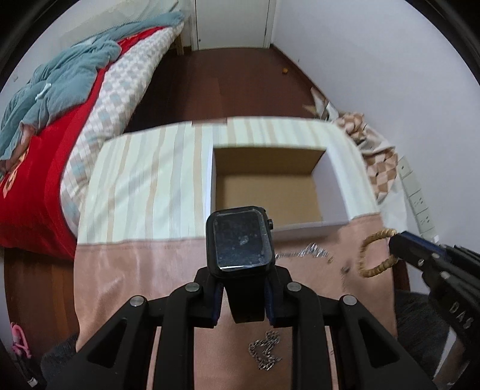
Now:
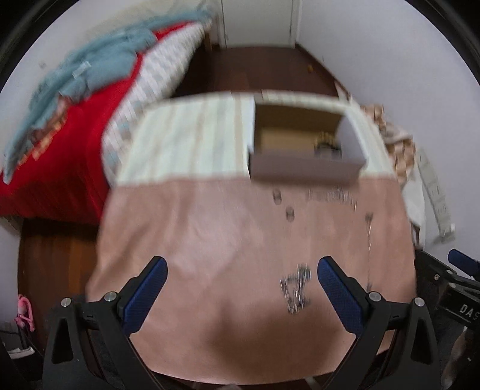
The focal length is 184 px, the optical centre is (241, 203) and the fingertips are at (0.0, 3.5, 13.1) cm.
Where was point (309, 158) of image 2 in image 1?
[281, 226]
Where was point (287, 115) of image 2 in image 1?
[254, 156]
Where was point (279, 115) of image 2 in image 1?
[244, 157]
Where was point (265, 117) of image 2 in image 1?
[227, 159]
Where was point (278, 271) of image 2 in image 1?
[246, 337]
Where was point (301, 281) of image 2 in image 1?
[270, 344]
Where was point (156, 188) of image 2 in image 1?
[115, 250]
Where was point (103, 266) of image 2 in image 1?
[82, 330]
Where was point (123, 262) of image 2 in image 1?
[99, 327]
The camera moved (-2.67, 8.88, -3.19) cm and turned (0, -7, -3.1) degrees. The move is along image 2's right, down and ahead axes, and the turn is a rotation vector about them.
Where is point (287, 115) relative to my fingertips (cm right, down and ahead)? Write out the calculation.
In image 1: (254, 156)
Lens distortion: too large to triangulate
Depth ≈ 29.4 cm
Right of the camera ≈ 8.2 cm
Down from the camera ≈ -15.6 cm
Offset = (right, down, depth) − fingertips = (8.2, -15.6, 29.4) − (0.0, 3.5, 13.1) = (8.2, -19.1, 16.3) cm
Between the fingers? no
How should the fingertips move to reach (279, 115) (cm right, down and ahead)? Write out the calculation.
In image 1: (244, 157)
Lens distortion: too large to triangulate
Depth ≈ 29.6 cm
Right of the camera ≈ 6.7 cm
Down from the camera ≈ -15.6 cm
Offset = (right, down, depth) − fingertips = (6.7, -15.6, 29.6) − (0.0, 3.5, 13.1) = (6.7, -19.1, 16.5) cm
Between the fingers? no
